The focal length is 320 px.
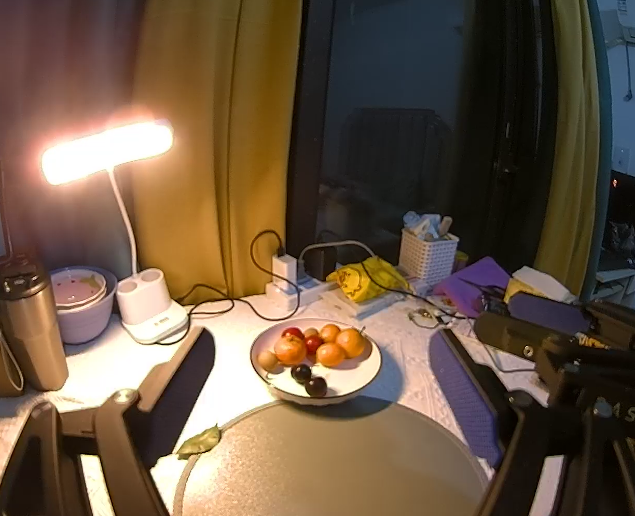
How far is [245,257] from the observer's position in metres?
0.574

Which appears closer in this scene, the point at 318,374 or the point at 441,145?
the point at 318,374

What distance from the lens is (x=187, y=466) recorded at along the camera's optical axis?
0.833 ft

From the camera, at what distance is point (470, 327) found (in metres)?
0.499

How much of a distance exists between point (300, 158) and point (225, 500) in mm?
574

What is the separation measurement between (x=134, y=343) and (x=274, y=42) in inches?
20.14

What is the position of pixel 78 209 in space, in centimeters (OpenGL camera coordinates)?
(-40.0, 7.8, -41.7)

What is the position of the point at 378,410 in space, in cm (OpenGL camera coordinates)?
(7.5, -19.0, -35.6)

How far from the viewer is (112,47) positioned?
1.068ft

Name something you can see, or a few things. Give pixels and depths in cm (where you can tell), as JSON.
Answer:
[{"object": "white plate", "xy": [363, 375]}, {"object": "worktop", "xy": [104, 375], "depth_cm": 34.4}, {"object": "larger orange fruit", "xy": [290, 349], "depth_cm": 41.3}, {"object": "white basket", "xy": [427, 252], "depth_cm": 62.1}, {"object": "dry leaf", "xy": [198, 441], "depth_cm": 28.7}, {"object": "metal flask", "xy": [29, 329]}]

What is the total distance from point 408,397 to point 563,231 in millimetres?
907

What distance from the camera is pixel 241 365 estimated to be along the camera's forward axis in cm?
42.3

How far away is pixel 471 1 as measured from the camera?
75.8 centimetres

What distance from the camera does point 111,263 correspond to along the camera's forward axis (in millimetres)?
445

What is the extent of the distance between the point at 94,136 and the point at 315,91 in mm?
442

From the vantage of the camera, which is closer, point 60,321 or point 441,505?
point 441,505

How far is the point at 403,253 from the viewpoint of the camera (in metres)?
0.693

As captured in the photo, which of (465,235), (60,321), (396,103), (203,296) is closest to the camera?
(60,321)
